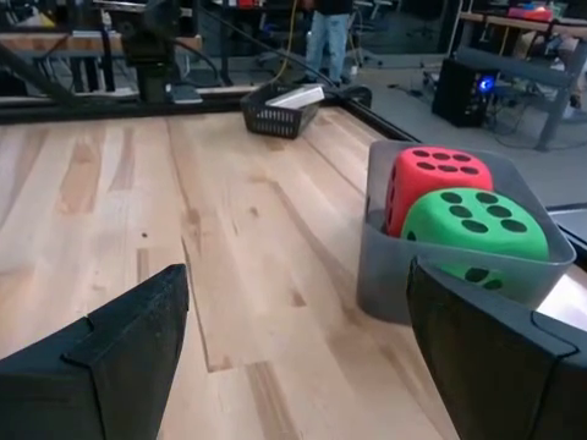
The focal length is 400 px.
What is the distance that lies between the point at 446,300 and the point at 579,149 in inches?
144.02

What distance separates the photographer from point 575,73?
9.012 feet

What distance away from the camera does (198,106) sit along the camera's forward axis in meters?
0.727

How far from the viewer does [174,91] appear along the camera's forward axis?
0.747 meters

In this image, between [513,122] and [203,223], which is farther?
[513,122]

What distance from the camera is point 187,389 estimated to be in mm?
255

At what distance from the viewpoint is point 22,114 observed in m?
0.635

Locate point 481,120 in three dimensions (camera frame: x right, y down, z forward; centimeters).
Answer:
(150.9, -80.6, 331.4)

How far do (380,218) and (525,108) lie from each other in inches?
154.43

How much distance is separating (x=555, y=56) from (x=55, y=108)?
12.687 ft

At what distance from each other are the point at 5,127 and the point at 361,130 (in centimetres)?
59.8

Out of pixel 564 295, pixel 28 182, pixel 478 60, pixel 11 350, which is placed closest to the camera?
pixel 11 350

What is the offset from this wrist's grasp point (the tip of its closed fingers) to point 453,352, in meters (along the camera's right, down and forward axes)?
(0.030, 0.011, -0.023)

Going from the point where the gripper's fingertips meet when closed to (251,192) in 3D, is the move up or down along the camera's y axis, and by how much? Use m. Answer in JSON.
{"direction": "up", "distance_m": 0.051}

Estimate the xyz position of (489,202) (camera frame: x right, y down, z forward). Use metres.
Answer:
(0.151, -0.014, 0.319)

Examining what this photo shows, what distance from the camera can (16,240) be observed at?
1.217 feet

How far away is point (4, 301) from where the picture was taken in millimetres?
304

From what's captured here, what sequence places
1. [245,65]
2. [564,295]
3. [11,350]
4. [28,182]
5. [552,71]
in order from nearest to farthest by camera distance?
[11,350]
[564,295]
[28,182]
[552,71]
[245,65]

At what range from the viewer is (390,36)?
518.8 centimetres

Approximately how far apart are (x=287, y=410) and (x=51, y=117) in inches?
25.38

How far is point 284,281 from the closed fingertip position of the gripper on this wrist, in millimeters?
244

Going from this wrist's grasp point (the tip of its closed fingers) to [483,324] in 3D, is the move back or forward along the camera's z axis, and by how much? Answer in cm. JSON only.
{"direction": "back", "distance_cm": 3.4}

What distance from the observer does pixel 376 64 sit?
5.049 metres

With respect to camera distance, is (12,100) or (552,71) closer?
(12,100)

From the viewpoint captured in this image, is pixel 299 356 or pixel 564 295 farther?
pixel 564 295

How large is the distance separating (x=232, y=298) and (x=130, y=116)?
19.81 inches

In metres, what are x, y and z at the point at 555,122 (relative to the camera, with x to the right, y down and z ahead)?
(1.823, -0.679, 2.886)
